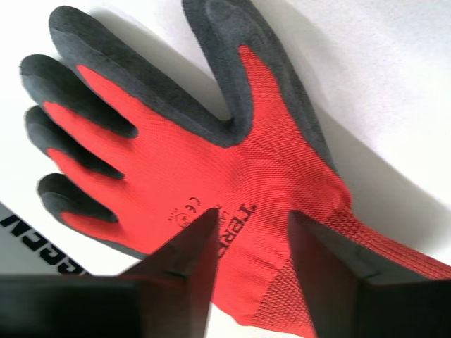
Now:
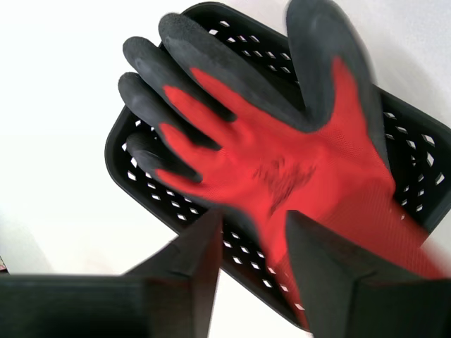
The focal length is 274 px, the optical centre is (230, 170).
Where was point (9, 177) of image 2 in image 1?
out of view
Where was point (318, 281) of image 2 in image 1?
on the gripper
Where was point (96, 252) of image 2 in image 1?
out of view
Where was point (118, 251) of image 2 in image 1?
out of view
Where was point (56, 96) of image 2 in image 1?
out of view
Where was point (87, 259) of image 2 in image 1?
out of view
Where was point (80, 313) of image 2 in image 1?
on the gripper
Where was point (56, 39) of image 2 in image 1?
out of view
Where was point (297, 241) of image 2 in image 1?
on the gripper
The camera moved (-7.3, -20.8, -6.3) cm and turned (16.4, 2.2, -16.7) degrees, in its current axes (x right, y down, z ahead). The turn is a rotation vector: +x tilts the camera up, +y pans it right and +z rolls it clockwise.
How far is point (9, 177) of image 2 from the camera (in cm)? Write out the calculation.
In image 1: out of view, so can't triangulate
Depth ~ 27.2 cm
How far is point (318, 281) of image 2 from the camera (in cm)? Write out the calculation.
In image 1: it moves with the camera, so can't triangulate
Depth ~ 7.4 cm
